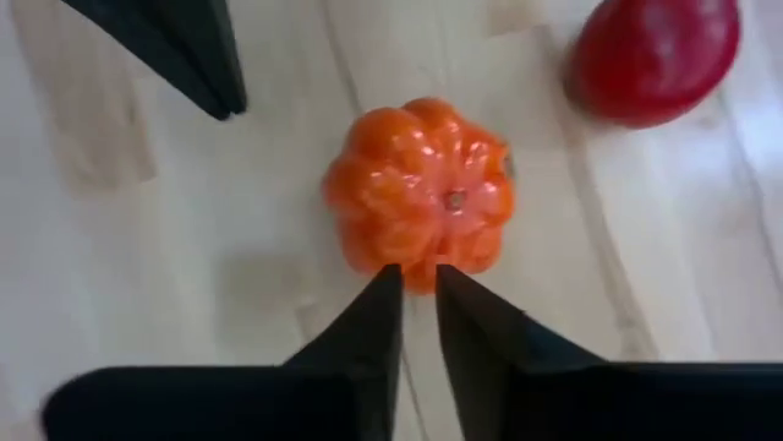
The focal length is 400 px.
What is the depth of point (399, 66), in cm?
20.9
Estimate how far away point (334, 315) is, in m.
0.198
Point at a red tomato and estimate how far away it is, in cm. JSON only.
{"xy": [656, 47], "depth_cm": 17.2}
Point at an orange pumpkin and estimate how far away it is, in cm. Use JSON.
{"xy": [420, 185], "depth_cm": 14.5}
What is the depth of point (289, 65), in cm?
20.0
